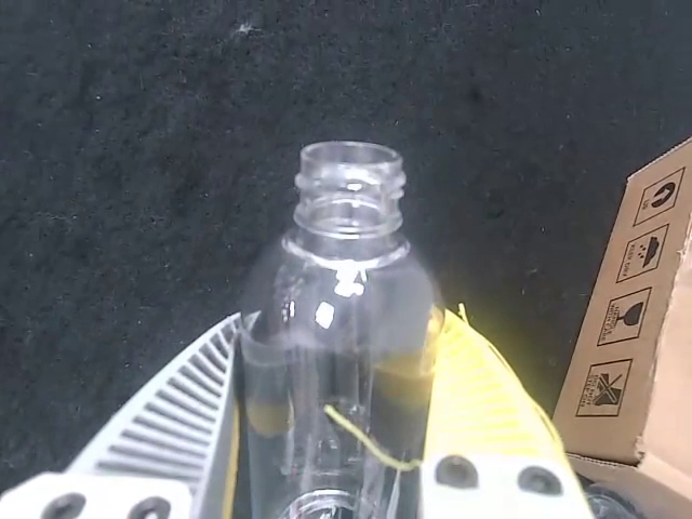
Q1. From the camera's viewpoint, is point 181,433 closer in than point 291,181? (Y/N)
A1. Y.

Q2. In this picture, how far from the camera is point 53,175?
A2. 7.9 inches.

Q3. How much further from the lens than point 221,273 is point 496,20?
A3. 2.8 inches.

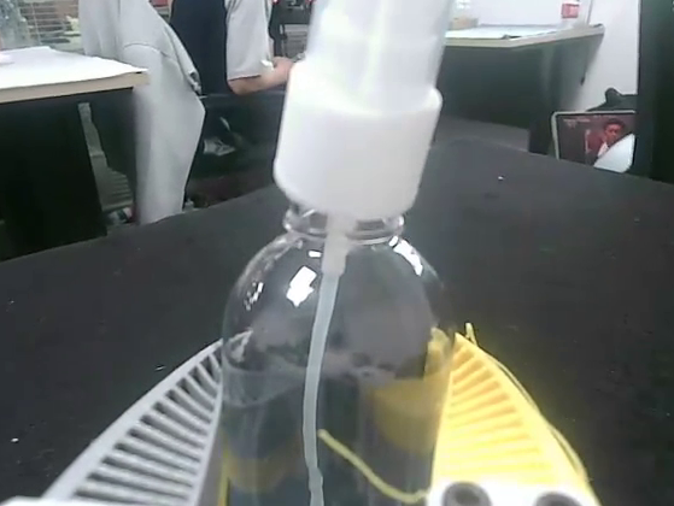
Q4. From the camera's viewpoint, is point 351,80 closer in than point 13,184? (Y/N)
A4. Y.

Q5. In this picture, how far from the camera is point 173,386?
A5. 3.9 inches.

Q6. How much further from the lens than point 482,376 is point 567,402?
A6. 4.3 inches.

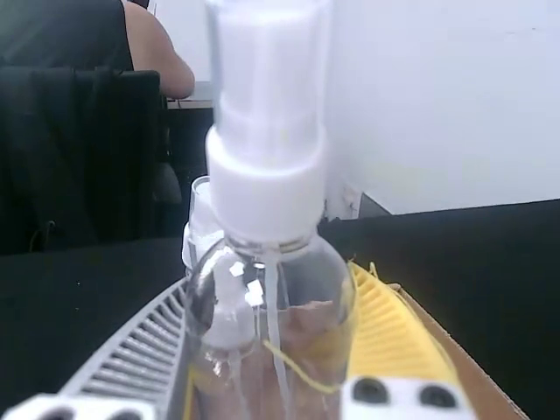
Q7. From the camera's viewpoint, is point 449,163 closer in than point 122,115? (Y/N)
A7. N.

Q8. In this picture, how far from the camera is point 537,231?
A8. 20.1 inches.

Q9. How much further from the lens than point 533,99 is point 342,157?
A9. 34.0 inches.

